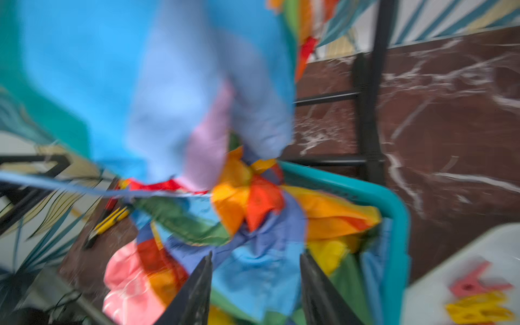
Q1. Suppose the left side of the image were blacked out. Would the pink jacket at (123, 270) be hidden?
A1. Yes.

Q2. In normalised coordinates running from -1 at the right edge to +1 at the left edge, is the pink jacket at (123, 270)'s horizontal coordinate negative or positive?
A2. Positive.

